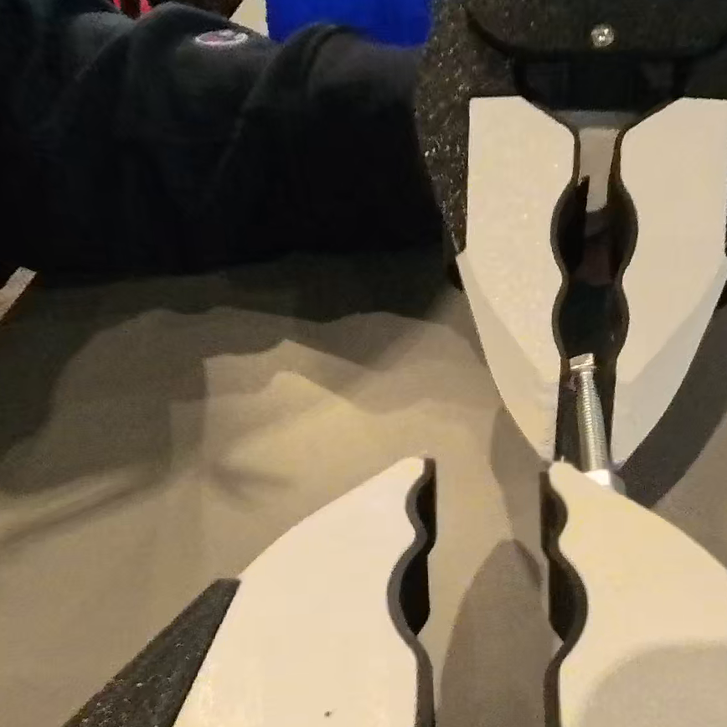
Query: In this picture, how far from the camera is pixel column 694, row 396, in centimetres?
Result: It's 20.5 centimetres away.
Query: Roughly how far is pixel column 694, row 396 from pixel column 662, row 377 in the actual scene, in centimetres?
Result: Around 6.7 centimetres, point to point.
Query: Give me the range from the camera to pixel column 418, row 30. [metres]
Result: I'd say 0.370 metres.
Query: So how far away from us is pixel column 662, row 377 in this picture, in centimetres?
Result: Maybe 15.0 centimetres.
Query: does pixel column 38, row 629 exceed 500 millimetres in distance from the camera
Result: Nope
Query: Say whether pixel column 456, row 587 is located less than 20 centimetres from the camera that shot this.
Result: Yep
